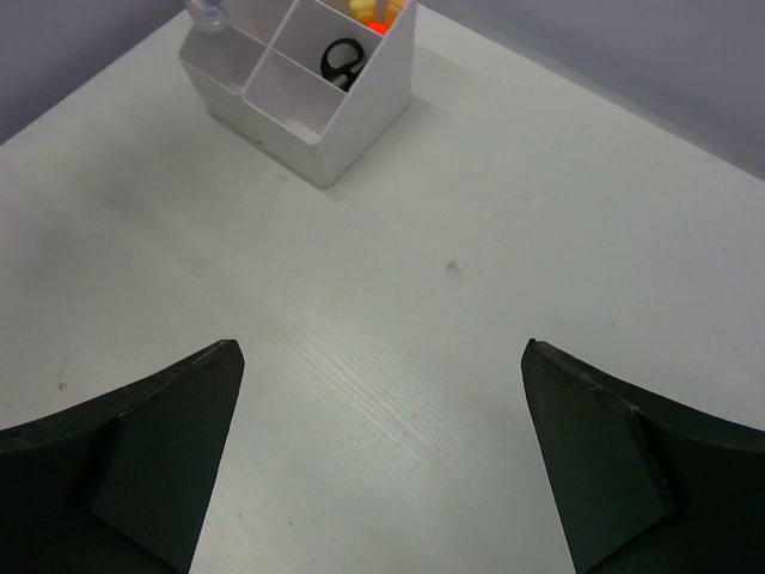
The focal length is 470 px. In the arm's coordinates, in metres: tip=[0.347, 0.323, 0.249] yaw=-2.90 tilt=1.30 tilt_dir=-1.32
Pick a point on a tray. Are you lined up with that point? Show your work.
Tray: pixel (354, 134)
Spot straight below the gripper: (396, 446)
Gap right in the picture ≈ -0.034 m
Gap up in the picture ≈ 0.271 m
Picture right, in the arm's axes = (cos(yaw), sin(yaw)) = (cos(-2.90), sin(-2.90)) = (-0.971, -0.239)
Picture up, in the arm's axes = (-sin(yaw), cos(yaw)) = (0.239, -0.971)
Move = gap right × picture right + gap up × picture up = -0.034 × (-0.971, -0.239) + 0.271 × (0.239, -0.971) = (0.098, -0.255) m
Target = tip + move = (0.347, 0.323) + (0.098, -0.255) = (0.445, 0.068) m
Length of the move = √(0.098² + (-0.255)²) = 0.273 m
Lined up (within 0.02 m)? 0.273 ≥ 0.02, so no
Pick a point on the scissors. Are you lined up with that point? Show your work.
Scissors: pixel (343, 60)
Spot straight below the gripper: (396, 446)
Gap right in the picture ≈ -0.041 m
Gap up in the picture ≈ 0.325 m
Picture right, in the arm's axes = (cos(yaw), sin(yaw)) = (cos(-2.90), sin(-2.90)) = (-0.971, -0.239)
Picture up, in the arm's axes = (-sin(yaw), cos(yaw)) = (0.239, -0.971)
Move = gap right × picture right + gap up × picture up = -0.041 × (-0.971, -0.239) + 0.325 × (0.239, -0.971) = (0.117, -0.306) m
Target = tip + move = (0.347, 0.323) + (0.117, -0.306) = (0.464, 0.017) m
Length of the move = √(0.117² + (-0.306)²) = 0.328 m
Lined up (within 0.02 m)? 0.328 ≥ 0.02, so no
